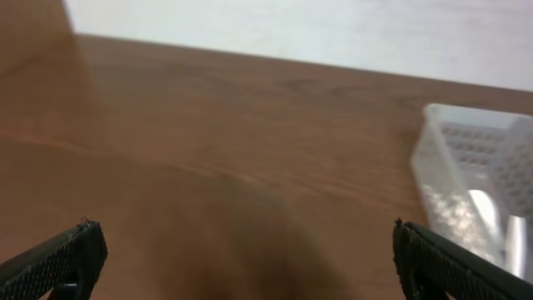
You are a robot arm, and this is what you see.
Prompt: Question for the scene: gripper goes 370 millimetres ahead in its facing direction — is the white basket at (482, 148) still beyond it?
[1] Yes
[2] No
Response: [2]

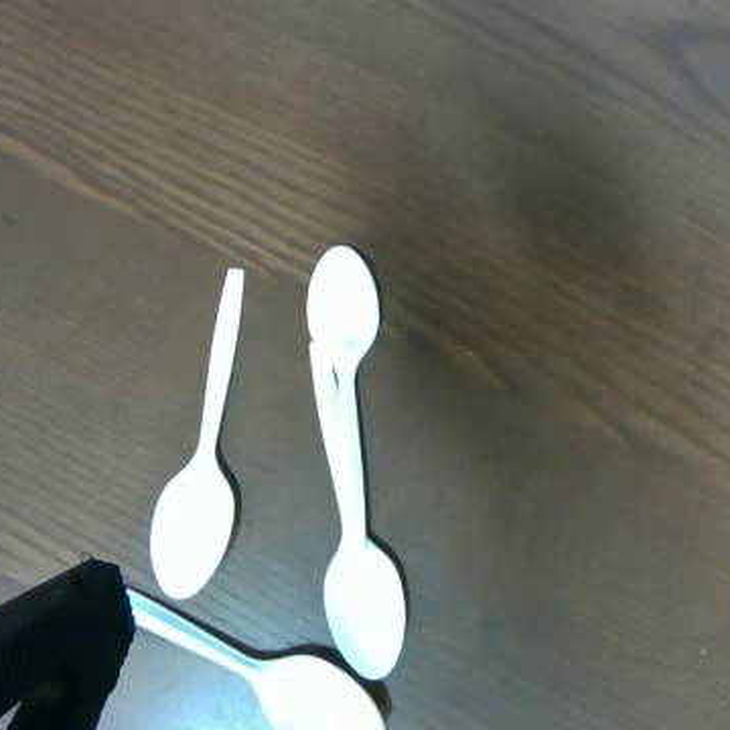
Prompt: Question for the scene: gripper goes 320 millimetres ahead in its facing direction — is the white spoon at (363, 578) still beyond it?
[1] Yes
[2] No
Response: [2]

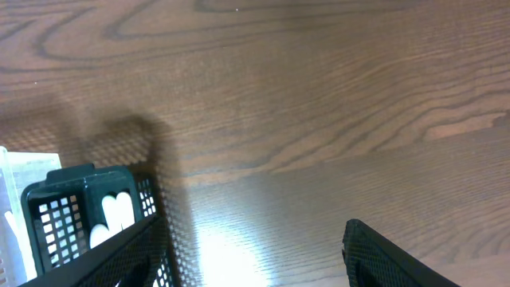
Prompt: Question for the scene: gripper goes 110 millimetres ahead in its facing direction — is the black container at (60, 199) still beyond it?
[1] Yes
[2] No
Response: [1]

